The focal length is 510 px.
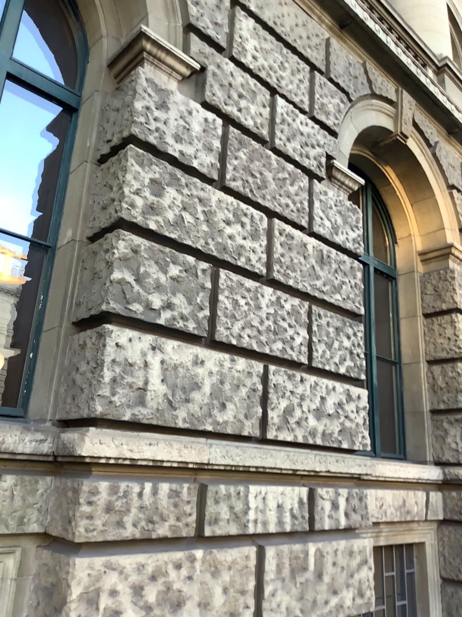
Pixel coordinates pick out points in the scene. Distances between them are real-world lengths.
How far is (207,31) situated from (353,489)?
3305 mm

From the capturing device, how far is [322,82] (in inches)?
171

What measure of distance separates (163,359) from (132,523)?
78 centimetres

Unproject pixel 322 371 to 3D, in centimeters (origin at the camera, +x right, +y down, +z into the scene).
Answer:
(64, 48, 354)

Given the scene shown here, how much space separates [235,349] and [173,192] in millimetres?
976

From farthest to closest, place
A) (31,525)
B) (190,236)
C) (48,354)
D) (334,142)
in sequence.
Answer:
(334,142) > (190,236) > (48,354) > (31,525)

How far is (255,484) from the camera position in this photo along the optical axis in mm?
2916

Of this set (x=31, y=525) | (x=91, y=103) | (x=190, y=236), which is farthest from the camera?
(x=91, y=103)

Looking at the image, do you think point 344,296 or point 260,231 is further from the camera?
point 344,296

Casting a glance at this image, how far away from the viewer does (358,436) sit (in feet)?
12.1

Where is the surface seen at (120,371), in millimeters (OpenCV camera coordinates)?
(-525, 331, 2439)

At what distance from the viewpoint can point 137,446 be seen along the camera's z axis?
244 cm

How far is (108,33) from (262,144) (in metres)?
1.24

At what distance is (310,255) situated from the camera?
3697 millimetres

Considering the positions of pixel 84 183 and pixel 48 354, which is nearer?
pixel 48 354

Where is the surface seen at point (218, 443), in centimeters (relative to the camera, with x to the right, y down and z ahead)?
(-6, 77, 277)

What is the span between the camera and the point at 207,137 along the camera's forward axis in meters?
3.22

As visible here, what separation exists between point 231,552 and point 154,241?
1.69 metres

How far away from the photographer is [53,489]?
230 cm

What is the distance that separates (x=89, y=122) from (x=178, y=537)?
2418 mm

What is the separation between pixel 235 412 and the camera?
9.51 ft

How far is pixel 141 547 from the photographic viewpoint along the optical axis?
2.36 metres

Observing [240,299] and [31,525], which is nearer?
[31,525]
